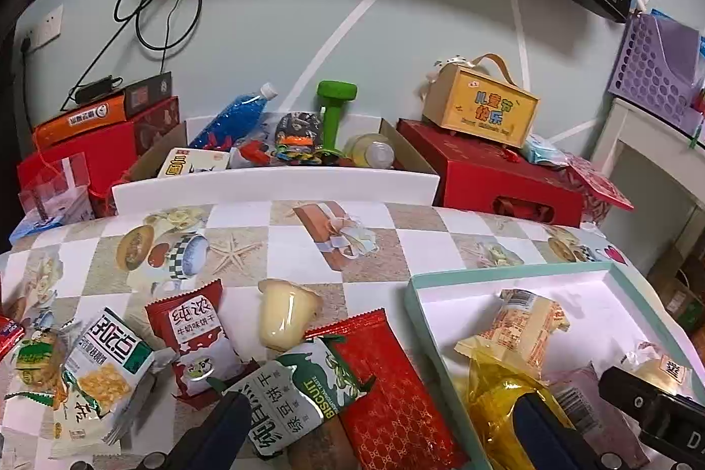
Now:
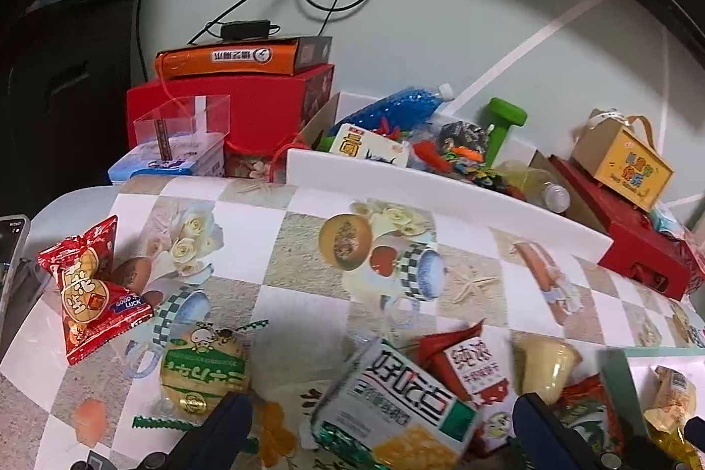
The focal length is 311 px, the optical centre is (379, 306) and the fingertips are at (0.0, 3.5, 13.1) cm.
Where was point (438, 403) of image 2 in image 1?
[126, 346]
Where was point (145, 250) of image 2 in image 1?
[23, 292]
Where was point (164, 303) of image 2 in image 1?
[31, 324]
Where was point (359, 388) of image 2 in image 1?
[80, 341]
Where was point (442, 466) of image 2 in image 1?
[116, 392]
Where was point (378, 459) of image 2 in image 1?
[82, 388]
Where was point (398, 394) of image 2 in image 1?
[102, 343]
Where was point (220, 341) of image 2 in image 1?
[44, 335]
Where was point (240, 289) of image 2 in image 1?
[69, 303]
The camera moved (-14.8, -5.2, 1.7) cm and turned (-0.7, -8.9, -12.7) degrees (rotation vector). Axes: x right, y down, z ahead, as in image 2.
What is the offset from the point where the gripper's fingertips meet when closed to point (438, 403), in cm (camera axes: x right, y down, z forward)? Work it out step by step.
Same point in image 1: (126, 346)
Lens distortion: too large to triangulate
Depth: about 13.3 cm
Right of the camera: about 2.6 cm
Down from the camera: about 4.3 cm
Offset = (right, down, depth) - fingertips = (2.6, 4.3, 13.3) - (0.0, 3.5, 13.1) = (2.6, 0.8, 0.2) cm
Between the fingers? maybe
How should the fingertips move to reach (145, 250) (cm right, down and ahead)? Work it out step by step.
Same point in image 1: (23, 292)
Lens distortion: too large to triangulate
Depth: about 19.2 cm
Right of the camera: about -18.6 cm
Down from the camera: about -4.4 cm
Offset = (right, down, depth) - fingertips = (-18.6, -4.4, 19.2) - (0.0, 3.5, 13.1) = (-18.6, -7.9, 6.1) cm
Between the fingers? no
